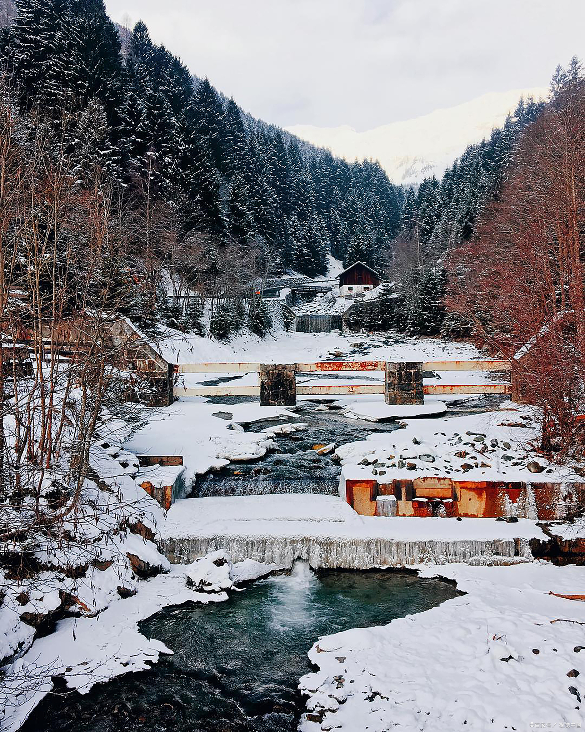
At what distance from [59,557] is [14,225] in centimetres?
427

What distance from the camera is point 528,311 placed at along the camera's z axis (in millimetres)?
7875

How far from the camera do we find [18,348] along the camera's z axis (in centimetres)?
587

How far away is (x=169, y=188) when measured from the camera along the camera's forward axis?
1231 inches

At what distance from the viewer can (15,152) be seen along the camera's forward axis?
5.61 metres

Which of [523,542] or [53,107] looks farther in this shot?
[53,107]

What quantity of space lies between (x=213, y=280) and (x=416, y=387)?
22395 mm

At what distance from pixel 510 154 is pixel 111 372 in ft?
149

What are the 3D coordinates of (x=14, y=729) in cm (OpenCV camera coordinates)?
(-231, 301, 375)

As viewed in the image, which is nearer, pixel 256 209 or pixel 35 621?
pixel 35 621

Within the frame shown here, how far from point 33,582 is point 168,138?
35.0 m

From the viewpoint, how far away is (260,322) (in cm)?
3506

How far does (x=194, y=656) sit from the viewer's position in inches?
184

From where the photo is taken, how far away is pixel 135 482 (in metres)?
7.23

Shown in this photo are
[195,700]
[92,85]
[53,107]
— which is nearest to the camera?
[195,700]

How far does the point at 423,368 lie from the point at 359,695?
27.8 ft

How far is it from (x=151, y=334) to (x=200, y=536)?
387cm

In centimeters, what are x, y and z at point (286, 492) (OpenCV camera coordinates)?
(-11, 217, 775)

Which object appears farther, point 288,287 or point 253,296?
point 288,287

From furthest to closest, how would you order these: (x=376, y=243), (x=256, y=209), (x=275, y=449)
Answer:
(x=376, y=243)
(x=256, y=209)
(x=275, y=449)

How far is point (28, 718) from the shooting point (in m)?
3.90

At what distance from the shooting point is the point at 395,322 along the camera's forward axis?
41.4 meters

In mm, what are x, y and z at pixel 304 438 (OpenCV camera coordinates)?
(265, 1593, 10031)
